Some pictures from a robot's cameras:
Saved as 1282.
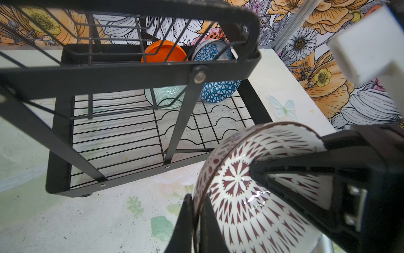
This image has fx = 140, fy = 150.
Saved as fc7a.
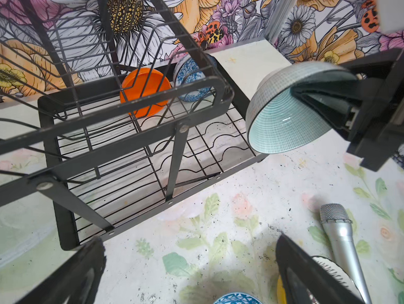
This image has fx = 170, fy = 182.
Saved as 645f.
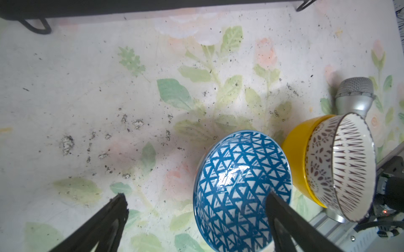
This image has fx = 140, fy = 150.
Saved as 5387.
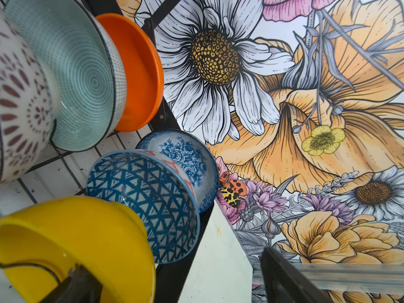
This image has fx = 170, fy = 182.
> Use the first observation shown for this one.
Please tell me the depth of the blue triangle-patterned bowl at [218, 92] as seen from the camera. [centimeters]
40.5 cm
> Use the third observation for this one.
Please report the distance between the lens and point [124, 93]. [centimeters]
16.2 cm
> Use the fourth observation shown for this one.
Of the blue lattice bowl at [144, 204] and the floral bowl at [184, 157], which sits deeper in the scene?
the floral bowl
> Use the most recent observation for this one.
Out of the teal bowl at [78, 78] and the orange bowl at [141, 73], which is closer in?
the teal bowl
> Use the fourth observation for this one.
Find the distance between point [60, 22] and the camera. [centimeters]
13.8 cm
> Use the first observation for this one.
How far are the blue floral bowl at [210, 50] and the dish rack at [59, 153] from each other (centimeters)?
39.0 cm
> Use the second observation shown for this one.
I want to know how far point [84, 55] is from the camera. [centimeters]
41.2 cm
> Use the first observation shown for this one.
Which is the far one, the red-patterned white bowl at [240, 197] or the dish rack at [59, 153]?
the red-patterned white bowl
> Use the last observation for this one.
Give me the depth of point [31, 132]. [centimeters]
7.8 cm
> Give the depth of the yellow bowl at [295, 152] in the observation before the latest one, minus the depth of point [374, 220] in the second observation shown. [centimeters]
-23.4 cm
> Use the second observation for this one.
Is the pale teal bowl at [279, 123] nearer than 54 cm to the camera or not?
yes
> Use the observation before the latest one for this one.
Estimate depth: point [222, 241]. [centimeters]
14.1 cm
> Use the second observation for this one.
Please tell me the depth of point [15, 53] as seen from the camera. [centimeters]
33.6 cm
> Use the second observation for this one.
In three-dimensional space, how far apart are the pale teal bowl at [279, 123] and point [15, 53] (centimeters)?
52.8 cm
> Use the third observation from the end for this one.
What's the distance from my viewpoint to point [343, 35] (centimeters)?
54.9 cm
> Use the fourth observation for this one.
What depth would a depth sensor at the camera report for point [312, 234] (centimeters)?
44.6 cm
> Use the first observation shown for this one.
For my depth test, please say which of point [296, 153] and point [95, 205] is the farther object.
point [95, 205]
